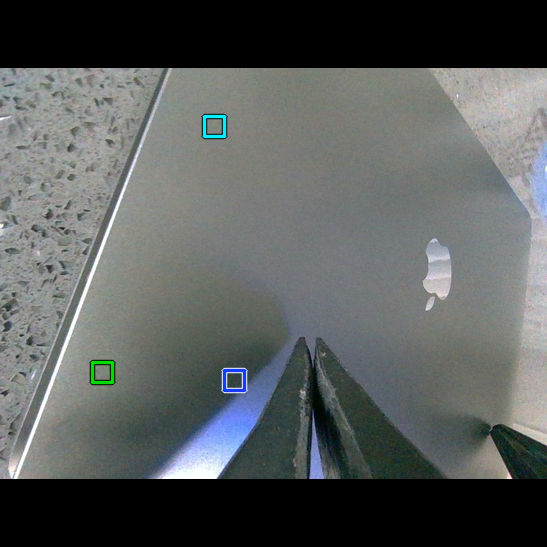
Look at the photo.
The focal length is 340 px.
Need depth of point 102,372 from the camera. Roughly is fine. Along the camera's viewing axis, point 102,372 is 3 inches out.
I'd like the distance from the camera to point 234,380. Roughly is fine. Along the camera's viewing axis, point 234,380 is 4 inches out.
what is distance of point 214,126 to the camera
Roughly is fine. The scene depth at point 214,126 is 4 inches.
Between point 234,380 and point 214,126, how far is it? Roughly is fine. A string stretched from point 214,126 to point 234,380 would measure 3 inches.
